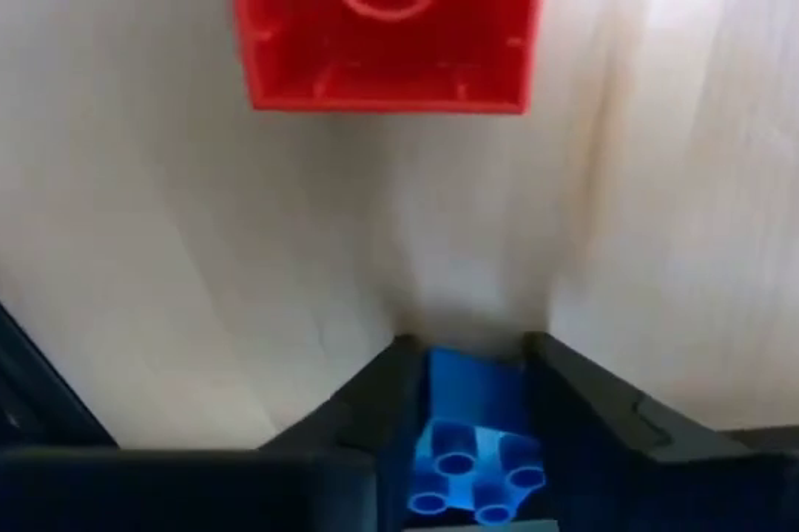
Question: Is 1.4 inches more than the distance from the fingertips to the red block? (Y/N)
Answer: N.

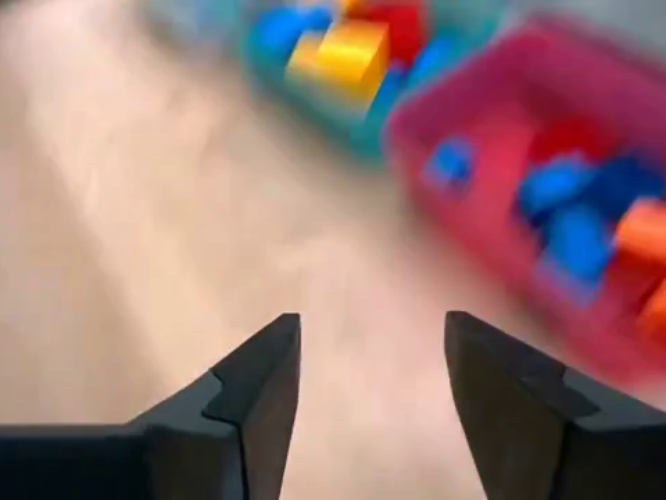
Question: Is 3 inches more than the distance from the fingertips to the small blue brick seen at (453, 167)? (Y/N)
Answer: N.

